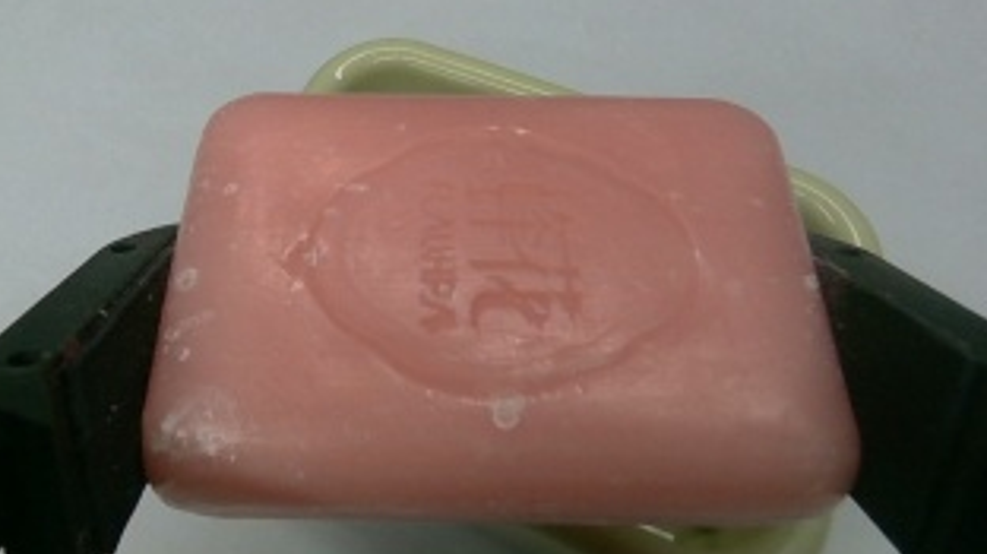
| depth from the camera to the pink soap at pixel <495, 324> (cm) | 7.3 |
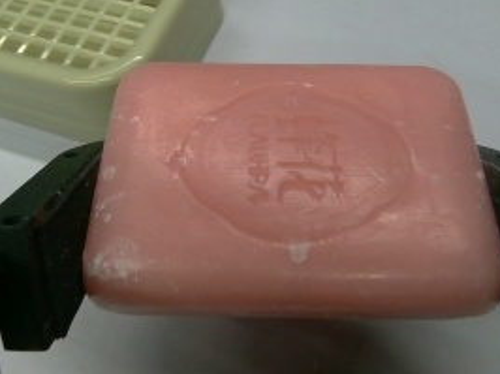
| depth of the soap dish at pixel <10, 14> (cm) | 15.6 |
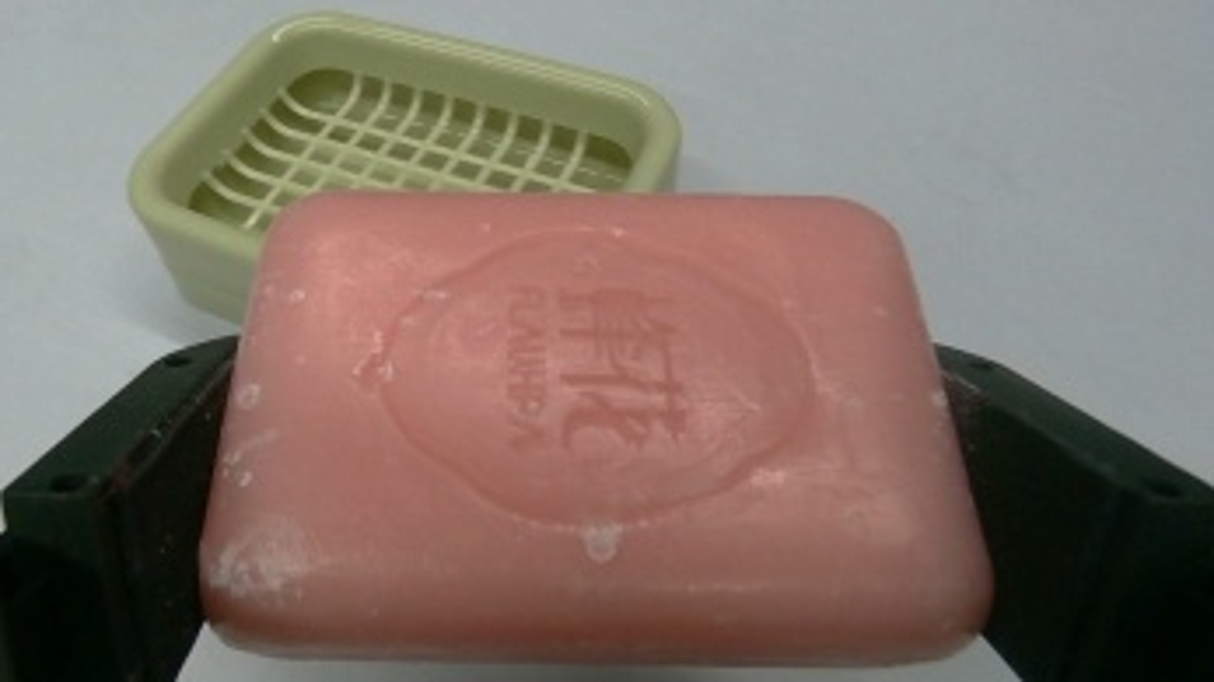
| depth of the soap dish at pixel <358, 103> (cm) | 21.8 |
